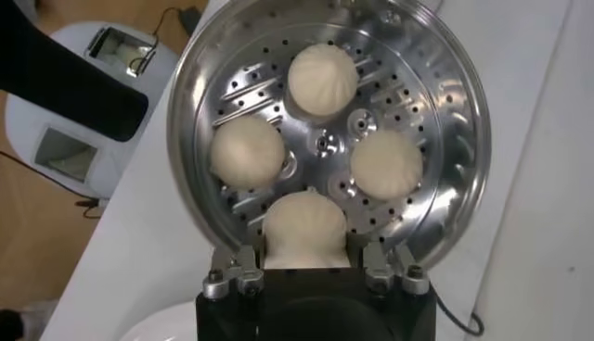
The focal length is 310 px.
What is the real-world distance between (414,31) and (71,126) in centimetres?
106.0

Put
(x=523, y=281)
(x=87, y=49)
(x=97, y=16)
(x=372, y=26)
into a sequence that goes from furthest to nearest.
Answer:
(x=97, y=16) → (x=87, y=49) → (x=523, y=281) → (x=372, y=26)

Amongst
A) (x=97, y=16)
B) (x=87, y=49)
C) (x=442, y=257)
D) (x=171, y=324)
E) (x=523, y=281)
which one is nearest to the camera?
(x=442, y=257)

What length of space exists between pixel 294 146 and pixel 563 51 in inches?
22.45

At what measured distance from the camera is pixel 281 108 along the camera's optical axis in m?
0.347

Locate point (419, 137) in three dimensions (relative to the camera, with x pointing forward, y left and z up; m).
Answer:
(0.339, -0.134, 0.043)

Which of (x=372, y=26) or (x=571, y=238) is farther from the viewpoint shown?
(x=571, y=238)

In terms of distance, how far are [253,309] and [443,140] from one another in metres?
0.277

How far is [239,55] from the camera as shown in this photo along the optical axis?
0.345 meters

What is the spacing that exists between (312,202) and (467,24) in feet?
1.718

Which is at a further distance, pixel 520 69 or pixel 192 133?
pixel 520 69

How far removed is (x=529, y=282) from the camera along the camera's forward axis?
1.616 ft

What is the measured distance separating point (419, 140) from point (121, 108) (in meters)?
0.902

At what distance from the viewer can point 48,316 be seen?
1059mm

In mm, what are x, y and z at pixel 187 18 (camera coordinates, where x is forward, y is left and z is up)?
(1243, 456, 643)

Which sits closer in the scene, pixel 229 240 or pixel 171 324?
pixel 229 240

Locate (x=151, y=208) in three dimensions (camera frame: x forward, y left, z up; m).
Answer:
(0.464, 0.224, -0.050)

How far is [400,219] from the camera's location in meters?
0.334

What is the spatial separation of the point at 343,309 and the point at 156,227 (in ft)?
1.331

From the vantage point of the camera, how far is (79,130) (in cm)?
96.0

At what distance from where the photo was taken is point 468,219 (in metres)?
0.275

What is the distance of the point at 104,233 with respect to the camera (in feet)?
1.488

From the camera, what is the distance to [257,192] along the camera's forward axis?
33.3 cm
